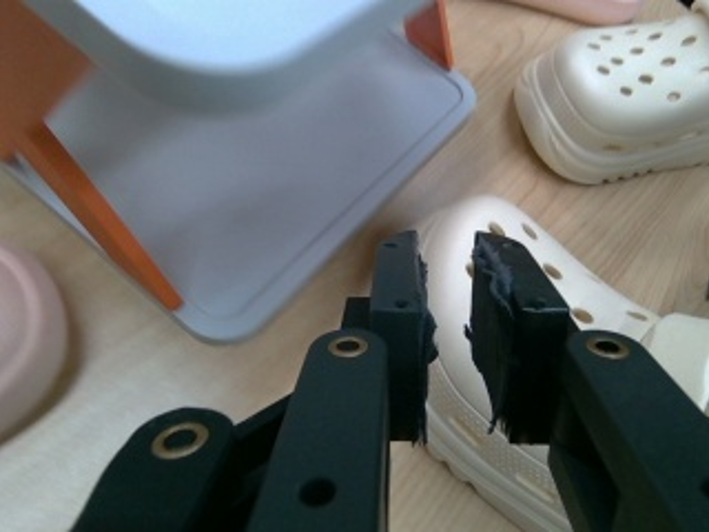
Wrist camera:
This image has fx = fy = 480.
<question>For this image, determine the depth of the spot at pixel 679,200.</question>
<answer>Roughly 342 millimeters from the viewpoint.</answer>
<question>How much distance separates the camera from the spot at pixel 519,411?</question>
<answer>I'd estimate 81 millimeters.</answer>
<question>How much more distant from the viewpoint is the spot at pixel 295,131 than the spot at pixel 262,320?</question>
<answer>By about 50 millimeters.</answer>
<question>Depth of the spot at pixel 690,180 from the viewer?</question>
<answer>Depth: 354 millimeters.</answer>
<question>Tell me: the spot at pixel 442,402 or the spot at pixel 685,154, which is nearer the camera?</question>
<answer>The spot at pixel 442,402 is closest.</answer>
<question>Straight-line distance, the spot at pixel 519,411 to the spot at pixel 685,154?</question>
<answer>Estimated: 352 millimeters.</answer>
